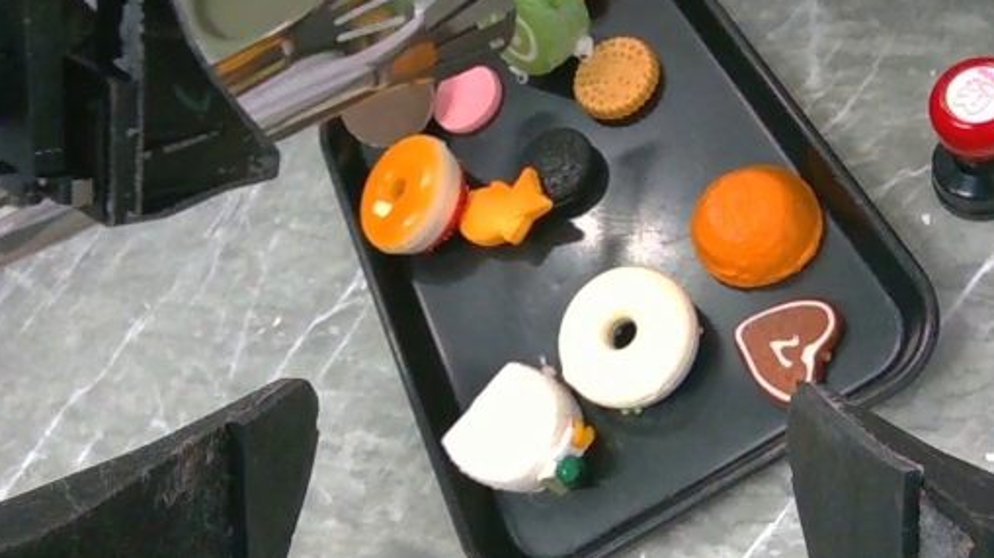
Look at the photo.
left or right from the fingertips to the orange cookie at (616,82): right
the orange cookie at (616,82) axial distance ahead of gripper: 305 mm
